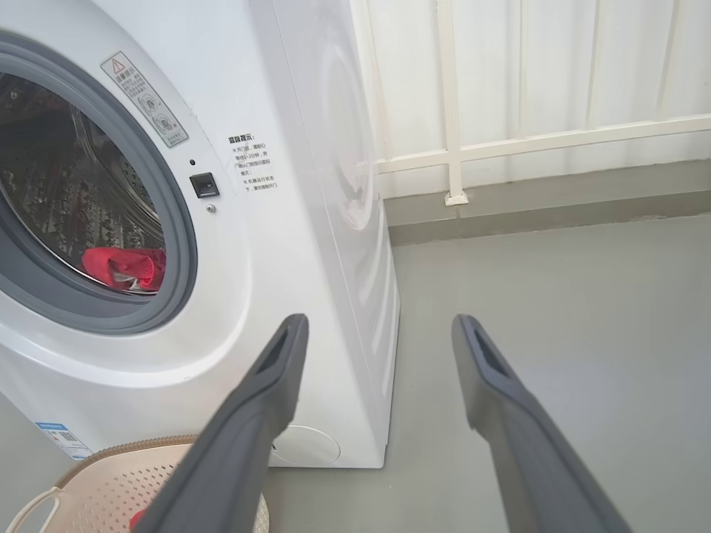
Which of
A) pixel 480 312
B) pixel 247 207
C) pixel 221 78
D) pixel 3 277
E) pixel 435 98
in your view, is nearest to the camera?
pixel 221 78

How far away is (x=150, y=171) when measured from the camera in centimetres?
32.1

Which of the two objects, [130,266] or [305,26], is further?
[130,266]

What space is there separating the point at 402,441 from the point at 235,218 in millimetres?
407

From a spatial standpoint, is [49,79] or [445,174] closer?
[49,79]

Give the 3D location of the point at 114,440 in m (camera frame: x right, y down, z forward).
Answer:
(-0.365, 0.265, 0.552)

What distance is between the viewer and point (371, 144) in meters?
0.583

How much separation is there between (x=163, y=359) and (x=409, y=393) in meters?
0.375

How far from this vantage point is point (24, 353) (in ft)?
1.539

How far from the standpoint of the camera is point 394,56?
0.886 metres

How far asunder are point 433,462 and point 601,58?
98.7cm

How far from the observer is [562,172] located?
1.036 meters

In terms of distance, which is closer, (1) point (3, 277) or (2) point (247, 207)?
(2) point (247, 207)

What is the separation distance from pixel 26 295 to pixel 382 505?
510 mm

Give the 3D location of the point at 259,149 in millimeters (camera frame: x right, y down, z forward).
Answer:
(-73, -90, 279)

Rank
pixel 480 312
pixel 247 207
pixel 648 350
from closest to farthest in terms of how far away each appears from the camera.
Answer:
pixel 247 207 → pixel 648 350 → pixel 480 312

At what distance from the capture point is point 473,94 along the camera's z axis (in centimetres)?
92.2

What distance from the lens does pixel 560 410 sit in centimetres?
51.8

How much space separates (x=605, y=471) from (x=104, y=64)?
0.672 meters

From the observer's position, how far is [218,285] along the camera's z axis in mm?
379

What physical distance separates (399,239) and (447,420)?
0.570 m

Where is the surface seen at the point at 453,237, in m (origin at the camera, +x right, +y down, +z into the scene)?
(0.276, -0.081, 1.012)

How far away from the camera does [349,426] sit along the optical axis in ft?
1.444
